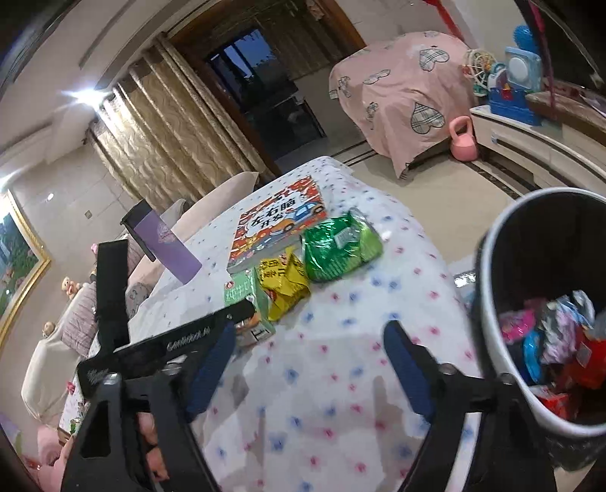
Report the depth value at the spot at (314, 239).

24.0 centimetres.

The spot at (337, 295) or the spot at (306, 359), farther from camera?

The spot at (337, 295).

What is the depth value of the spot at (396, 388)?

13.1 centimetres.

